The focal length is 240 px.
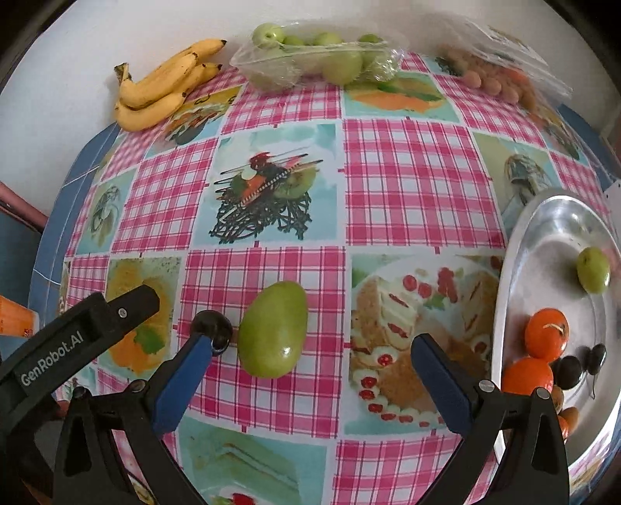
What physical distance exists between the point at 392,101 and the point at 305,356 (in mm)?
240

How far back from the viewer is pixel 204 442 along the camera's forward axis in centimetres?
12.9

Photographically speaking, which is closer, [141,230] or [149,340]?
[149,340]

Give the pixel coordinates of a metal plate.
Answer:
[543,249]

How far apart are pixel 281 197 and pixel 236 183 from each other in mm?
46

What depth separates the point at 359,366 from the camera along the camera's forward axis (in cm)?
13.2

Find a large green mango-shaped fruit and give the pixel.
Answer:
(274, 330)

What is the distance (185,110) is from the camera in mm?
254

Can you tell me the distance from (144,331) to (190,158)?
0.176 m

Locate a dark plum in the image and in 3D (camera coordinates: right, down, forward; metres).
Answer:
[212, 328], at (-0.058, 0.037, 0.132)

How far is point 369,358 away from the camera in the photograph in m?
0.132

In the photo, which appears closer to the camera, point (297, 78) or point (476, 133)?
point (476, 133)

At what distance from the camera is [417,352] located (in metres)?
0.099

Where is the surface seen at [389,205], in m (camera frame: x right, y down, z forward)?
(0.056, -0.043, 0.158)

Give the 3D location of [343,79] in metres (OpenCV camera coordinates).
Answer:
(0.036, -0.198, 0.192)

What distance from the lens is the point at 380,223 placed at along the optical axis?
0.507 ft

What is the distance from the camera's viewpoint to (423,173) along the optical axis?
159 mm

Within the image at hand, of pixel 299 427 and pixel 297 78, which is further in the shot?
pixel 297 78

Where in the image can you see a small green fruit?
(593, 270)

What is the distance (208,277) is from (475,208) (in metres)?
0.208

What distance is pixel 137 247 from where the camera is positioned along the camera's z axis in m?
0.191
